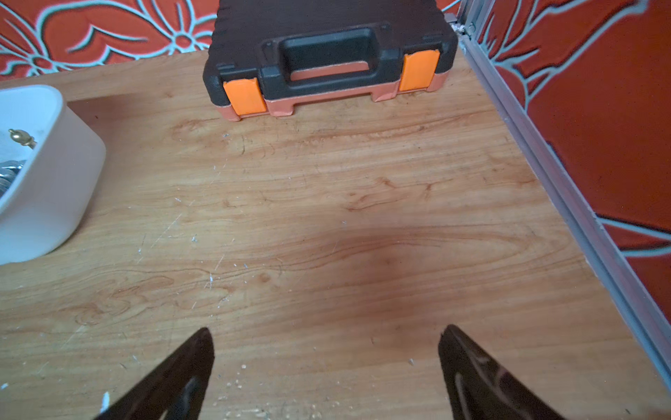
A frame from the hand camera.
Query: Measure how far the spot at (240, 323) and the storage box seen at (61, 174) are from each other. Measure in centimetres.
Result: Best guess: 21.1 centimetres.
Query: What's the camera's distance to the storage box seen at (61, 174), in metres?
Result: Depth: 0.215 metres.
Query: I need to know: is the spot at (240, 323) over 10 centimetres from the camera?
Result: Yes.
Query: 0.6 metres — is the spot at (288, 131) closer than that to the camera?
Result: Yes.
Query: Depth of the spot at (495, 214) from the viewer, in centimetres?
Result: 21.5 centimetres from the camera.
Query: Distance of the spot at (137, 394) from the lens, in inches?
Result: 2.5 inches.
